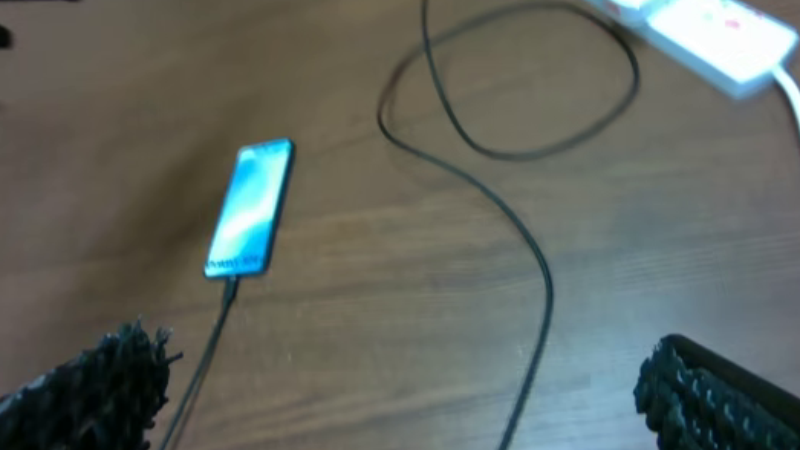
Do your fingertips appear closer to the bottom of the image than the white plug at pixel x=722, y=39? Yes.
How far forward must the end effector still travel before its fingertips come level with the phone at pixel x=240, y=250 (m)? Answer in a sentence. Ignoring sideways offset, the phone at pixel x=240, y=250 is ahead of the fingertips along the gripper's axis by 0.348 meters.
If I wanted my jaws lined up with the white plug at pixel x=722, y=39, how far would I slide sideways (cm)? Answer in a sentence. The side offset from the fingertips to the white plug at pixel x=722, y=39 works out to 24.6 centimeters right.
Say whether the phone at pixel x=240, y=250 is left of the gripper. Yes.
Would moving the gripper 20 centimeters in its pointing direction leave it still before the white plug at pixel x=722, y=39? Yes.
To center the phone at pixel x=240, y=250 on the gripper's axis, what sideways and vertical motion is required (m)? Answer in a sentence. The alignment correction needed for the phone at pixel x=240, y=250 in the gripper's frame is 0.176 meters left and 0.201 meters down.
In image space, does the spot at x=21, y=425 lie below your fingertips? Yes.
